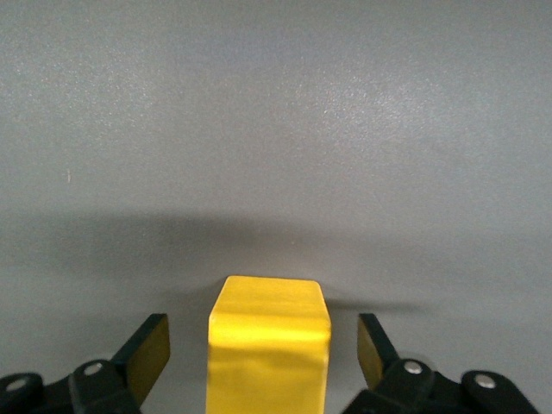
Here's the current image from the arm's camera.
* **depth at the point at column 260, row 126:** 17.2 cm
* **the point at column 403, row 134 depth estimate:** 17.4 cm
* **distance from camera to the point at column 424, row 316:** 18.5 cm
* **the point at column 162, row 112 depth from viewpoint:** 17.0 cm
